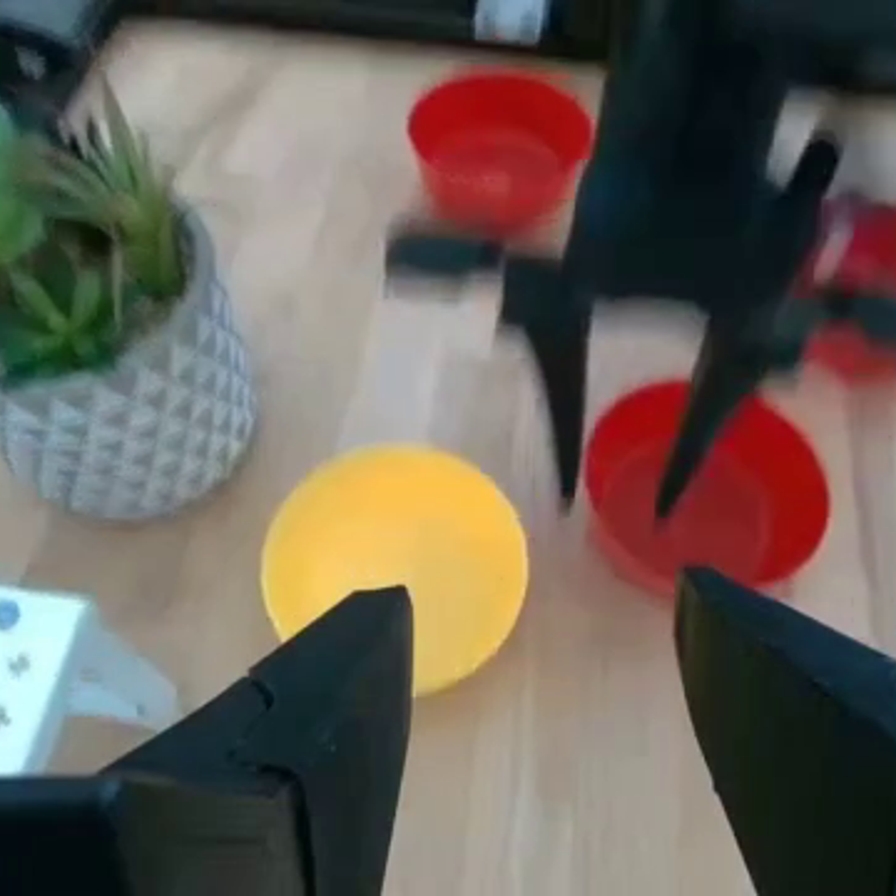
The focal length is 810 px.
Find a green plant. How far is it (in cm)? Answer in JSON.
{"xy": [11, 225], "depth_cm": 30.7}
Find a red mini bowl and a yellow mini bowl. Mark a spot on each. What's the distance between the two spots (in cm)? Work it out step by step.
Red mini bowl: at (745, 526), depth: about 42.2 cm
Yellow mini bowl: at (396, 518), depth: about 40.0 cm
Offset in the image plane: about 18.1 cm
Depth offset = 42.2 - 40.0 = 2.2 cm
Total distance = sqrt(offset in the image plane^2 + depth offset^2) = sqrt(18.1^2 + 2.2^2) = 18.2 cm
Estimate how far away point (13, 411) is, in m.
0.317
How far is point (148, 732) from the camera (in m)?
0.365
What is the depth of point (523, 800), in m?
0.353
